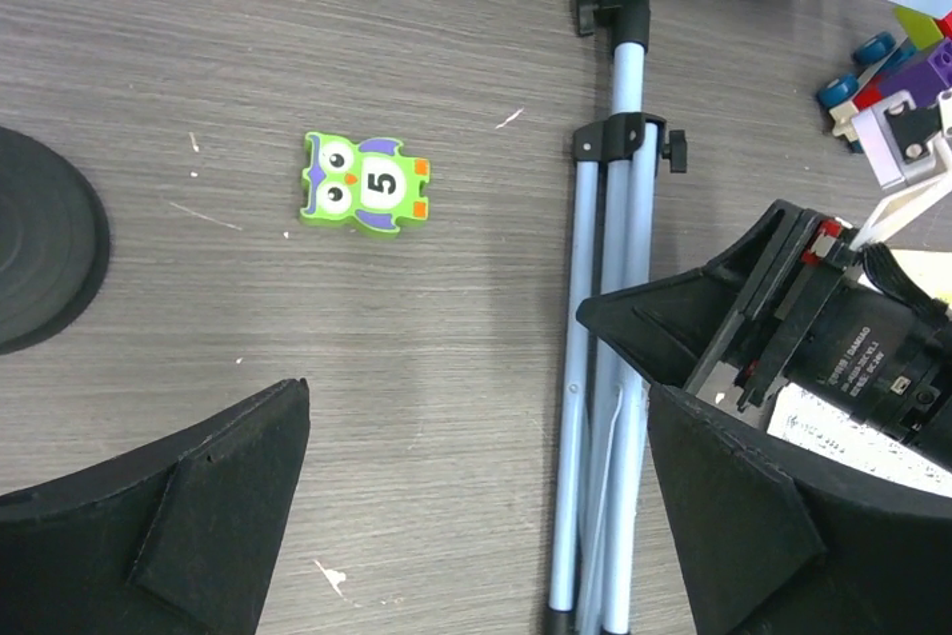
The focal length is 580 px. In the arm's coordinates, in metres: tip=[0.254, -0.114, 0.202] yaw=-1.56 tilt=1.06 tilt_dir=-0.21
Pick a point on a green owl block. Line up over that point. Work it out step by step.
Green owl block: pixel (366, 184)
Going straight down, the gripper lands at: (362, 401)
Gap right in the picture ≈ -0.005 m
Gap up in the picture ≈ 0.117 m
Picture right, in the arm's axes = (cos(yaw), sin(yaw)) = (cos(-1.56), sin(-1.56)) = (0.011, -1.000)
Picture up, in the arm's axes = (-sin(yaw), cos(yaw)) = (1.000, 0.011)
Move = gap right × picture right + gap up × picture up = -0.005 × (0.011, -1.000) + 0.117 × (1.000, 0.011) = (0.117, 0.006) m
Goal = tip + move = (0.254, -0.114) + (0.117, 0.006) = (0.371, -0.108) m
Length of the move = √(0.117² + 0.006²) = 0.117 m
Lined up to begin with (within 0.02 m)? 0.117 ≥ 0.02, so no
